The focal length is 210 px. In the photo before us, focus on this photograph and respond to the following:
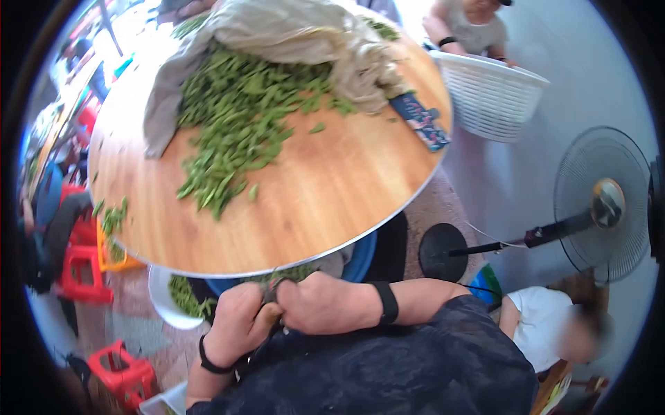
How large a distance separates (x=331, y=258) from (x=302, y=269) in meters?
0.080

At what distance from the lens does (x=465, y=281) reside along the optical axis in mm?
1123

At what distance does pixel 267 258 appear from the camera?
29.3cm

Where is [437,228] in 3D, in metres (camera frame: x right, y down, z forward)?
(0.587, 0.116, 1.193)

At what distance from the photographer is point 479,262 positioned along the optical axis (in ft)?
3.923

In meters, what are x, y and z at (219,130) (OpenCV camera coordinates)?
(-0.205, -0.134, 0.299)

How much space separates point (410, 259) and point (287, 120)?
39.97 inches

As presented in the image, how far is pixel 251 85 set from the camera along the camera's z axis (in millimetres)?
323

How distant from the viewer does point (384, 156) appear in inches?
15.02

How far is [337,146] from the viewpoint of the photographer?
0.371 metres

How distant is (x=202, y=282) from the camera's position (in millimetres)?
430

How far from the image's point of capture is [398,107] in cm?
42.1

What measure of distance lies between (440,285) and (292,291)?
9.11 inches

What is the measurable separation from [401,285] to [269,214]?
220mm

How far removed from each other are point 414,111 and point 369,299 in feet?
1.285

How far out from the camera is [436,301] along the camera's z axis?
0.919ft

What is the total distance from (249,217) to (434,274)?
117.0 cm

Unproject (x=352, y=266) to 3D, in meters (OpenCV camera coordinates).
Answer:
(0.027, 0.129, 0.468)

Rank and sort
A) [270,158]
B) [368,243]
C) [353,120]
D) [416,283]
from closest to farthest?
[416,283] → [270,158] → [353,120] → [368,243]

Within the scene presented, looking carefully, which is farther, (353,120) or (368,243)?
(368,243)

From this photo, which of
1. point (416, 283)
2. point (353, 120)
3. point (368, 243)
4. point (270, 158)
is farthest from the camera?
point (368, 243)

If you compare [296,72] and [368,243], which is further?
[368,243]
